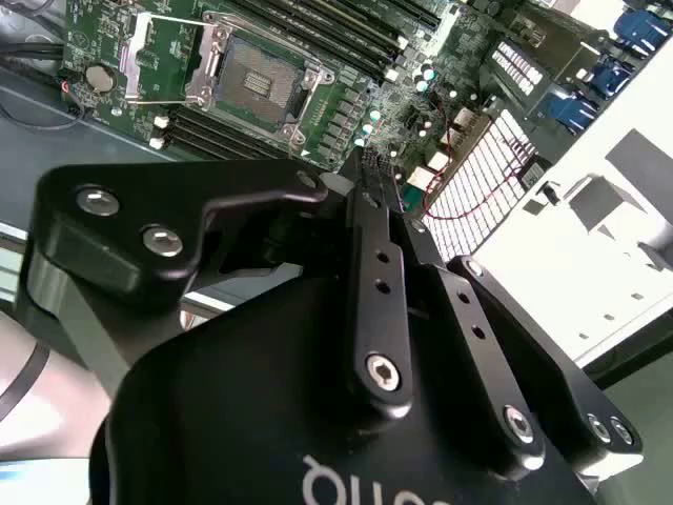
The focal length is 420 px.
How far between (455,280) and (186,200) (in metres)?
0.069

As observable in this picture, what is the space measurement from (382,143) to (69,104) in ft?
0.841

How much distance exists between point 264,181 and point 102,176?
3.8 cm

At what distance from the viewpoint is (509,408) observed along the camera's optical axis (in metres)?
0.074

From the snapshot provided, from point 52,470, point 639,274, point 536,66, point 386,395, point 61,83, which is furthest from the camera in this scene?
point 639,274

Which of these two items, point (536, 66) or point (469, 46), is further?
point (469, 46)

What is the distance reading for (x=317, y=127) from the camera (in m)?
0.340

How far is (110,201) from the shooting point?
76 mm

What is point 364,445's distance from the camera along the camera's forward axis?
0.065 m

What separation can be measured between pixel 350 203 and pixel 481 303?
47mm

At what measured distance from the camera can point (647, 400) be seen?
1693 mm

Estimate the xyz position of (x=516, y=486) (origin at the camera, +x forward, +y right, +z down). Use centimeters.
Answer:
(7.1, 3.2, 4.1)

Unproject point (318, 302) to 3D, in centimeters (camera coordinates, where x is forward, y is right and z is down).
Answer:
(8.9, -0.3, 1.1)

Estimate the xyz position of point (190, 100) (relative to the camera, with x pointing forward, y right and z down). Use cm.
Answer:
(31.8, -11.0, -11.5)

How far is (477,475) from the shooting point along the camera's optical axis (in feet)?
0.231

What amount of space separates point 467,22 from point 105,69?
0.887ft

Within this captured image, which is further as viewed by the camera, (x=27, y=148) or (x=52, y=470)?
(x=52, y=470)

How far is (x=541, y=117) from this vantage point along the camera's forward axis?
0.216 m

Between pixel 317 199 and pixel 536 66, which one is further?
pixel 536 66

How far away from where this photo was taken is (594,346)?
523mm

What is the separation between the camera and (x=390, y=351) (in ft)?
0.239

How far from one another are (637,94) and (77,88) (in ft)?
1.228

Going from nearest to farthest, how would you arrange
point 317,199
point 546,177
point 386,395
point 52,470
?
point 386,395, point 317,199, point 546,177, point 52,470
